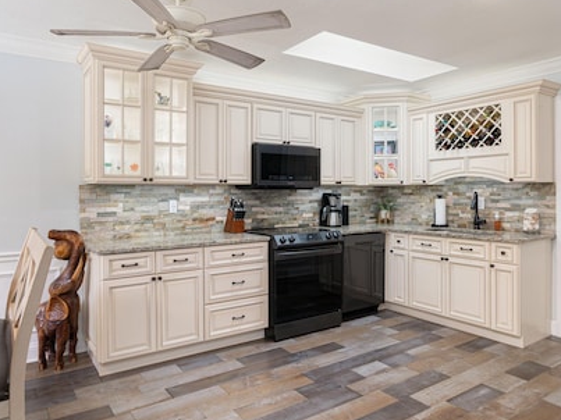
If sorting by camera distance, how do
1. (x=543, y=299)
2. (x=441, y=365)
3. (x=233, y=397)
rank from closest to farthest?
(x=233, y=397) → (x=441, y=365) → (x=543, y=299)

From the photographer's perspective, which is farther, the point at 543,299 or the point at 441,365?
the point at 543,299

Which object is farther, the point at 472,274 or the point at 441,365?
the point at 472,274

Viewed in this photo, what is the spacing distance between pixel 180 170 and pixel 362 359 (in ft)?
6.98

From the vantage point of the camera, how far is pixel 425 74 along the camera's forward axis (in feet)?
14.3

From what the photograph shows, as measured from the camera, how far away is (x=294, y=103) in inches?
168

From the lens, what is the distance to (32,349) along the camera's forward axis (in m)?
3.29

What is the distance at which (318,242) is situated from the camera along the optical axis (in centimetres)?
394

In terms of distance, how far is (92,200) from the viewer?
3495 mm

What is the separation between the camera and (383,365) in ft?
10.6

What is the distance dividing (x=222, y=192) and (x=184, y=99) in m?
1.00

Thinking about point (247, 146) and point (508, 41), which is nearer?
point (508, 41)

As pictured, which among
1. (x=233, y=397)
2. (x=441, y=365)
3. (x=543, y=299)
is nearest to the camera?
(x=233, y=397)

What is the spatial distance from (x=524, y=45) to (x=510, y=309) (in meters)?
2.19

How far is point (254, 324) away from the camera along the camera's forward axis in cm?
367

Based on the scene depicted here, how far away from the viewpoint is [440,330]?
4.02 m

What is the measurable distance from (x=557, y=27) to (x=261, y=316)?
10.5ft

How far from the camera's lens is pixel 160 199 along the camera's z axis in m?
3.77

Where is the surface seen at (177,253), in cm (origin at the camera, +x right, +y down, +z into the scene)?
(-81, 34, 328)

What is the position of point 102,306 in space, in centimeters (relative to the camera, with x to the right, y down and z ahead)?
(-127, 69, 301)

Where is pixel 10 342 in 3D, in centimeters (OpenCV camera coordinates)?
(-119, 58, 186)

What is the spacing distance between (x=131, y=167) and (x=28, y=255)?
1.42m

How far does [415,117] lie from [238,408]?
11.5 feet
